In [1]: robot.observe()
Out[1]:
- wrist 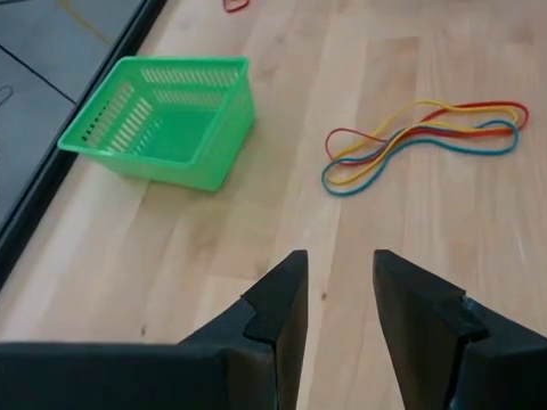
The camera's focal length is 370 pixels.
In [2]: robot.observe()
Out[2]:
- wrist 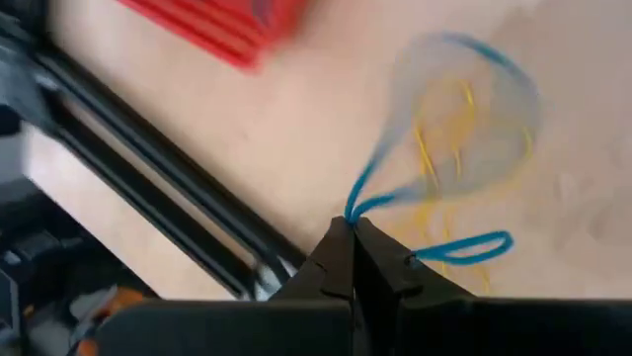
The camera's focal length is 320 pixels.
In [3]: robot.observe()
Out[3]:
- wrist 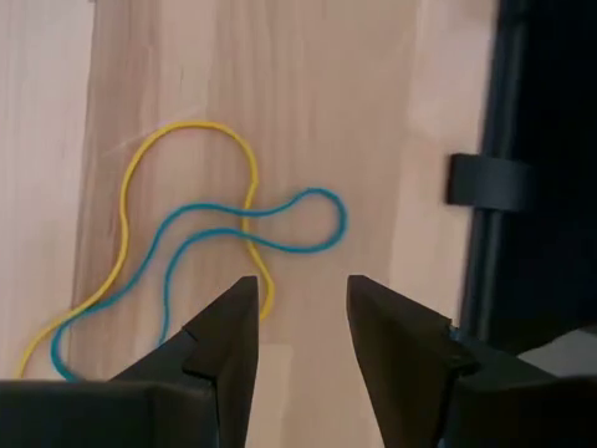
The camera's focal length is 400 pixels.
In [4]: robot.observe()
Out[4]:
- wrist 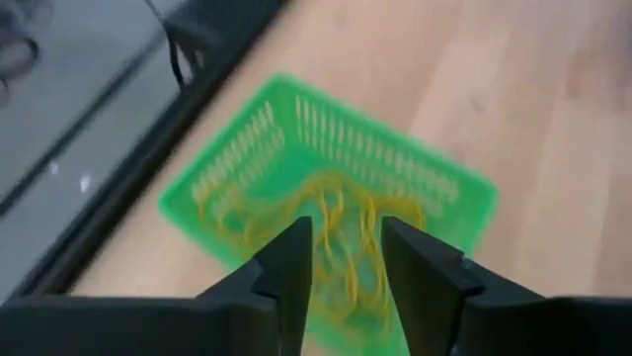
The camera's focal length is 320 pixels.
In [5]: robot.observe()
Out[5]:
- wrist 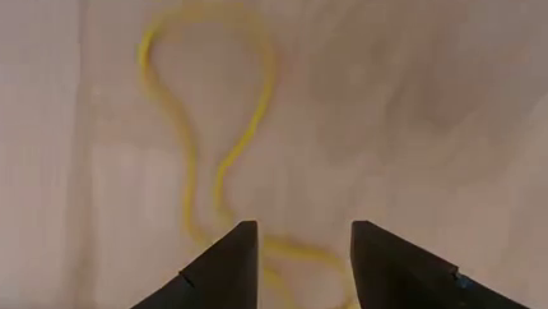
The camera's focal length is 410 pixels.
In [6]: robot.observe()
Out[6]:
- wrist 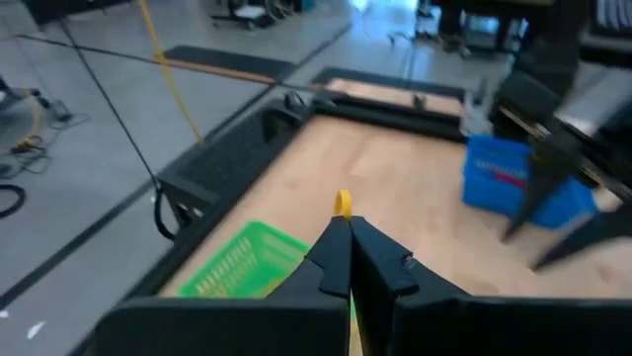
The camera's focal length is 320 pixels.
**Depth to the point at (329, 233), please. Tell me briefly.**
About 3.6 inches from the camera.

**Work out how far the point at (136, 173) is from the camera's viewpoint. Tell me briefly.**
Looks like 76.5 inches.

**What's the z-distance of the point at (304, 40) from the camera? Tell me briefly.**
The depth is 150.0 inches.

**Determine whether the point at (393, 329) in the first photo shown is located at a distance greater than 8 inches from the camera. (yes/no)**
No.

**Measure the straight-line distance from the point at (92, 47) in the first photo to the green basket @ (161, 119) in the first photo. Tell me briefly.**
Straight line: 103.2 inches.

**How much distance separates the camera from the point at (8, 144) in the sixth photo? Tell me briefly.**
I'd estimate 86.6 inches.

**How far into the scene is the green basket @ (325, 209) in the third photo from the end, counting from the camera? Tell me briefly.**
Estimated at 8.7 inches.

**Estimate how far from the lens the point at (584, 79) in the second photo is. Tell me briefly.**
Maybe 6.1 inches.

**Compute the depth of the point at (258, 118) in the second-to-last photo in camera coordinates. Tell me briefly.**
The point at (258, 118) in the second-to-last photo sits about 5.4 inches away.

